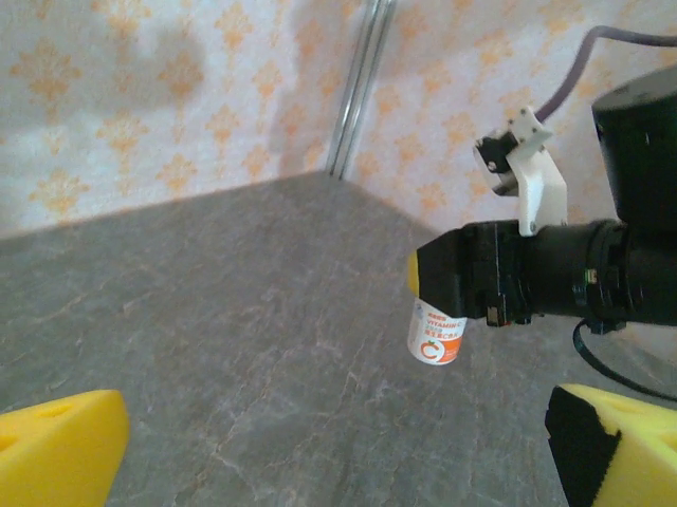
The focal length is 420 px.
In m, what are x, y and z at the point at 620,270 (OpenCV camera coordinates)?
(0.148, 0.008, 0.212)

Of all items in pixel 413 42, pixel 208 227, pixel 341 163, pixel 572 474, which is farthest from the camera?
pixel 341 163

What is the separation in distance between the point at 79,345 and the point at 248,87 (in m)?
0.401

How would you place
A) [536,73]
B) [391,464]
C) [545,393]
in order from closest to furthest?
1. [391,464]
2. [545,393]
3. [536,73]

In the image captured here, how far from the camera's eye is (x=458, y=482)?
1.046 feet

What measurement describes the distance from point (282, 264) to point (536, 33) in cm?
47.7

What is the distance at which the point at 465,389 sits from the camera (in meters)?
0.405

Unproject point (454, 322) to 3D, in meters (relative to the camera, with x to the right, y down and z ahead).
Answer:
(0.094, 0.053, 0.324)

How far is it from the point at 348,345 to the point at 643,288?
0.264m

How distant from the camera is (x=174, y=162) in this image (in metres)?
0.541

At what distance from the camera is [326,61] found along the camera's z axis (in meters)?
0.674

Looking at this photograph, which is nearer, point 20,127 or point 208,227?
point 20,127

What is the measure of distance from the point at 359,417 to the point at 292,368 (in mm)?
73

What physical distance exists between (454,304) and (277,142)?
488 millimetres

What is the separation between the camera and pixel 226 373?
0.349m

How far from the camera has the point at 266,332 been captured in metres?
0.402

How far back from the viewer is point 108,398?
0.087 m

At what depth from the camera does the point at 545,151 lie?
0.284 meters

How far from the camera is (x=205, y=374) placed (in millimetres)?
343

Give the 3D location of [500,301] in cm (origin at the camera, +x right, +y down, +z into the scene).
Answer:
(9.9, 2.8, 24.6)

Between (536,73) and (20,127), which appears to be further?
(536,73)

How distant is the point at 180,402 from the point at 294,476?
0.102 metres

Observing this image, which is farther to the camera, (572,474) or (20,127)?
(20,127)
